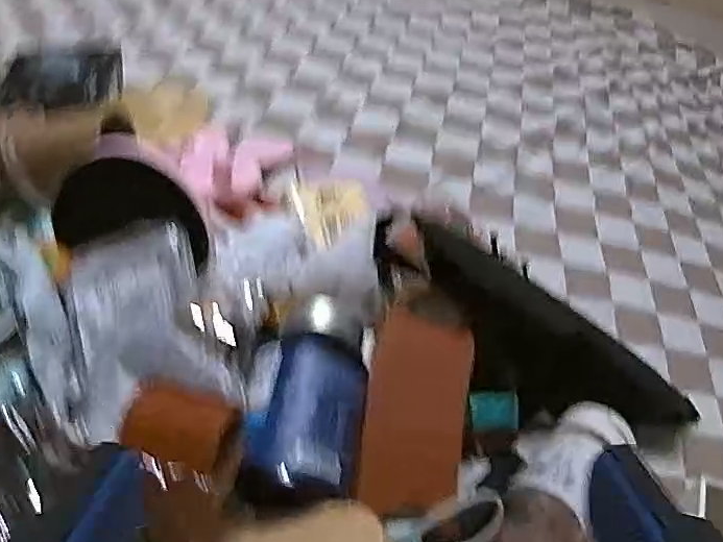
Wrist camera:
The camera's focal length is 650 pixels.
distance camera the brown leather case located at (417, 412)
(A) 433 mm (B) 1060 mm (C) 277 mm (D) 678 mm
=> (C) 277 mm
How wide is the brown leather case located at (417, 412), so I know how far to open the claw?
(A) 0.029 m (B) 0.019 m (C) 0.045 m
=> (C) 0.045 m
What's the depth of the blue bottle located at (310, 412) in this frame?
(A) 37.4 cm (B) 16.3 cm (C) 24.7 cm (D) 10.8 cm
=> (C) 24.7 cm
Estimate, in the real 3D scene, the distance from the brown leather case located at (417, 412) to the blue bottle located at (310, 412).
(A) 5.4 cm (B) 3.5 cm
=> (A) 5.4 cm
